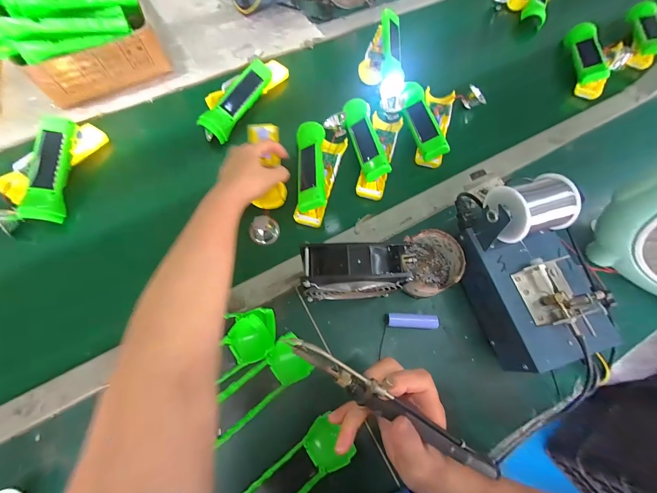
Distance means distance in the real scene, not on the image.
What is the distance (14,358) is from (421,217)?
669 mm

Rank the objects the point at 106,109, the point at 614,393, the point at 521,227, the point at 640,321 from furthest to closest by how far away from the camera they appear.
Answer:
the point at 614,393
the point at 106,109
the point at 640,321
the point at 521,227

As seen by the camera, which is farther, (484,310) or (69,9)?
(69,9)

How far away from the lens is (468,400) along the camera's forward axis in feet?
1.175

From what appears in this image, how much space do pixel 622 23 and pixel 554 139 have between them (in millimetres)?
396

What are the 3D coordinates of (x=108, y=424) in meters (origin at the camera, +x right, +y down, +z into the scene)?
(-0.136, 0.110, 0.173)

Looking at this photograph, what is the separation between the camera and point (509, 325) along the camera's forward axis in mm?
327

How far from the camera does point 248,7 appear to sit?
58.7 centimetres

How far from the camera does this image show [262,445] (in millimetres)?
409

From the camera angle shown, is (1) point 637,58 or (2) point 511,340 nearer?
(2) point 511,340

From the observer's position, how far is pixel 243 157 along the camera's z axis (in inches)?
14.22

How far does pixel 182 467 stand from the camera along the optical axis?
0.578 ft

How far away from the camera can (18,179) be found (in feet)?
1.388

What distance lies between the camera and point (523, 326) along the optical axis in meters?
0.318

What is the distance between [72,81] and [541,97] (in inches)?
34.81

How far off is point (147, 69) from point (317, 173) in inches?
15.15

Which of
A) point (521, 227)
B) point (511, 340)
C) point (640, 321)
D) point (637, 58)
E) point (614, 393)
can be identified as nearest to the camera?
point (521, 227)

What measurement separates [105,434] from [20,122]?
63.5cm

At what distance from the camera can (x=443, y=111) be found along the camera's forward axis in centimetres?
49.0

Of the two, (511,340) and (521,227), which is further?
(511,340)

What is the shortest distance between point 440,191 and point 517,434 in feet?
1.124

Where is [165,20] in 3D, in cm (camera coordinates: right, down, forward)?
(-34.8, -48.3, 59.5)

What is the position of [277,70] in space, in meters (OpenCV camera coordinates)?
(-0.098, -0.337, 0.532)
